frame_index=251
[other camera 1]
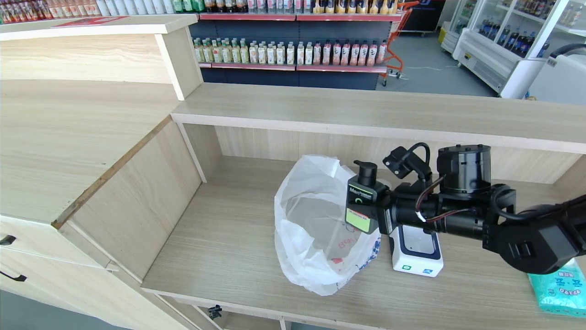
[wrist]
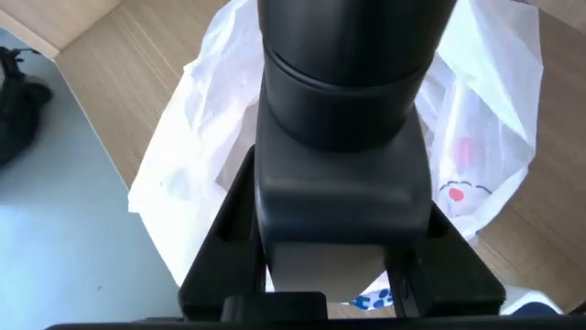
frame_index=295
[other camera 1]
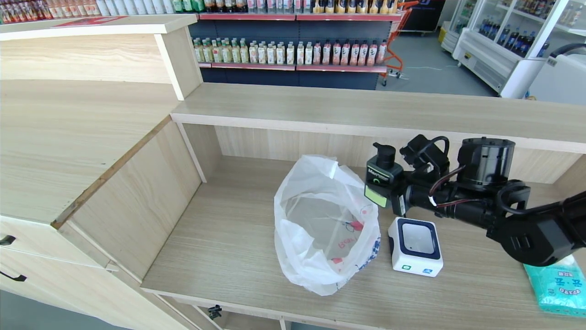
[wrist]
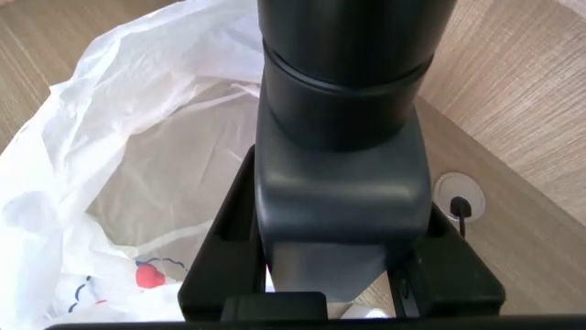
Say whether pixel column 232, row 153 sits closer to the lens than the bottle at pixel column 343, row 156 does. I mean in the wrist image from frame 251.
no

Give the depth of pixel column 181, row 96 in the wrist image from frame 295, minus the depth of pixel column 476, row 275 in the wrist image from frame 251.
24.5 centimeters

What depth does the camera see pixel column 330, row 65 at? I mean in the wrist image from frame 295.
5.2 centimeters

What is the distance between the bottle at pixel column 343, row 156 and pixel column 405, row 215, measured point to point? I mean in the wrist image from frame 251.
1.9 centimeters

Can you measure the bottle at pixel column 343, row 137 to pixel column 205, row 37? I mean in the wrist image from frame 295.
23.9 centimeters

